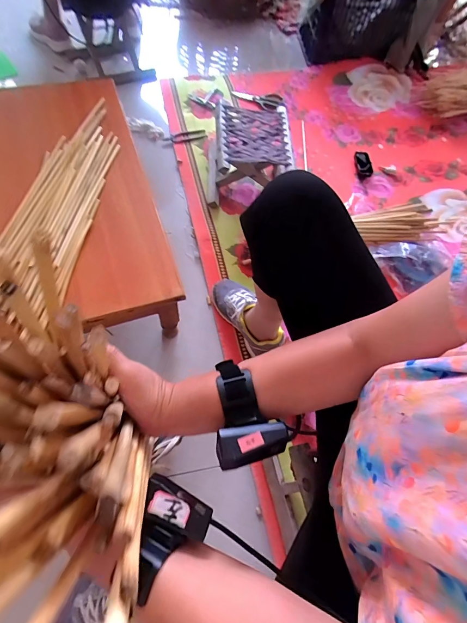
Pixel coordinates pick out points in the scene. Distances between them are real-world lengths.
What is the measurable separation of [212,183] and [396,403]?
90.4 centimetres

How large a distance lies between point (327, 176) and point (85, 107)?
0.760 m

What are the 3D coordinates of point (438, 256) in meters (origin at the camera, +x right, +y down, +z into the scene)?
(0.562, -0.151, 0.862)

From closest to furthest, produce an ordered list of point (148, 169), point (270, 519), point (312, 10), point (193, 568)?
point (193, 568)
point (270, 519)
point (148, 169)
point (312, 10)

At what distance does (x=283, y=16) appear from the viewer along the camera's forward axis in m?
1.339

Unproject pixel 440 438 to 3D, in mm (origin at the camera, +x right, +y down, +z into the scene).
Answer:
(125, 76, 190)

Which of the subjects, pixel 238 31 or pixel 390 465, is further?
pixel 238 31

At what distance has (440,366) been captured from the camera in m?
0.210

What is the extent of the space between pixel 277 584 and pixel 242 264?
71.0 centimetres

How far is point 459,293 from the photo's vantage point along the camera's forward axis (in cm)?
22.7

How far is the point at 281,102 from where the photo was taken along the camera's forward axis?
1.162 m

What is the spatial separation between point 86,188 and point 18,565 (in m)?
0.651

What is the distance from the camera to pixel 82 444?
0.683 ft

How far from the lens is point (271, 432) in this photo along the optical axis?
31.0 cm

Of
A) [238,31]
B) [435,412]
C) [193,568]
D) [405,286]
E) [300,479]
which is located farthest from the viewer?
[238,31]

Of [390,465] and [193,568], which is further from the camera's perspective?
[193,568]

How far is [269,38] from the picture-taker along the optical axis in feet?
4.678

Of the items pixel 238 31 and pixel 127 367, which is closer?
pixel 127 367

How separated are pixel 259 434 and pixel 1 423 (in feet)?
0.684

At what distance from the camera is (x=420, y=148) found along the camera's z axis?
3.803 feet

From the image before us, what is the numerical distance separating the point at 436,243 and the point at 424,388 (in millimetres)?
922

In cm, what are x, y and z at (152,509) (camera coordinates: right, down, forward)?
(-7.4, 18.2, 28.9)

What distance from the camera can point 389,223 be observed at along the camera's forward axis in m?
0.884
